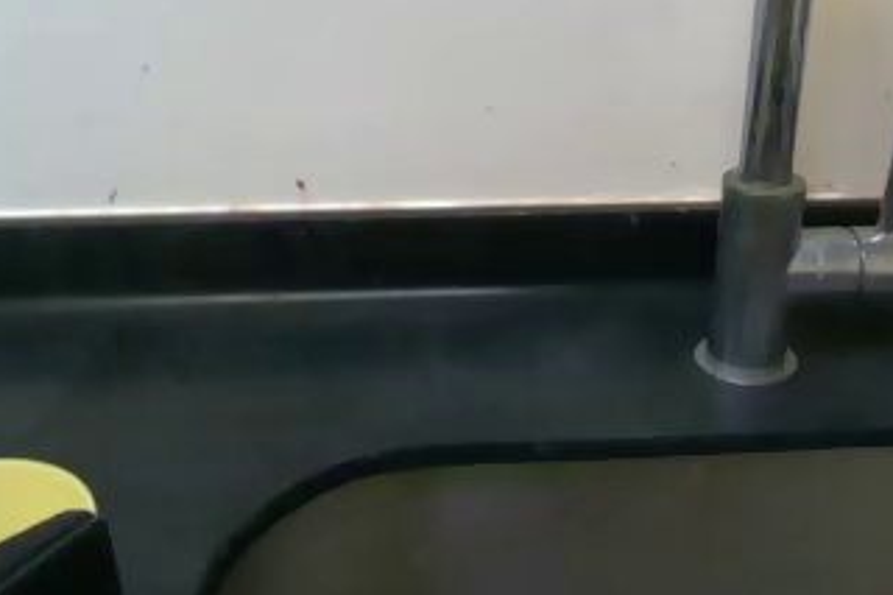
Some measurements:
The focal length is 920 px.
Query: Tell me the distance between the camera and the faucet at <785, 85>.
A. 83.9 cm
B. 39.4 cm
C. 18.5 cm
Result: B
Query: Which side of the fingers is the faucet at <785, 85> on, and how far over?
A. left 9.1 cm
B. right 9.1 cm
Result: B
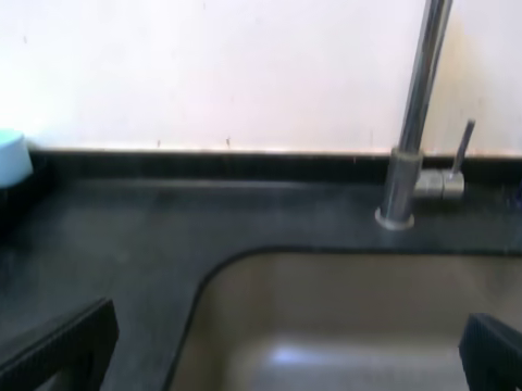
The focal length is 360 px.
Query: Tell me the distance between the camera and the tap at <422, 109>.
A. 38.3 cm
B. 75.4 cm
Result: A
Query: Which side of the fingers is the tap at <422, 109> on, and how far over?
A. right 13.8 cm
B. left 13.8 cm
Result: A
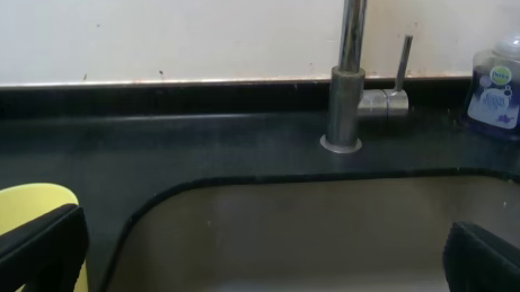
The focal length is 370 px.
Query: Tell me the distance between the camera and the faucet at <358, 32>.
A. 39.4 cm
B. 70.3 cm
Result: A
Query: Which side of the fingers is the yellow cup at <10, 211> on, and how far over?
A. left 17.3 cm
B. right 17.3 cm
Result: A
